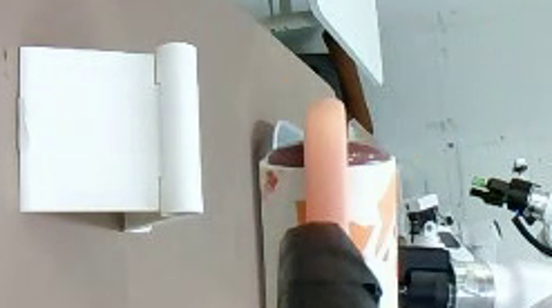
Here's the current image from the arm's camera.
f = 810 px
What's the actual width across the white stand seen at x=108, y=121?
Approximately 11.1 cm
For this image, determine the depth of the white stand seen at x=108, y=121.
Approximately 49.1 cm
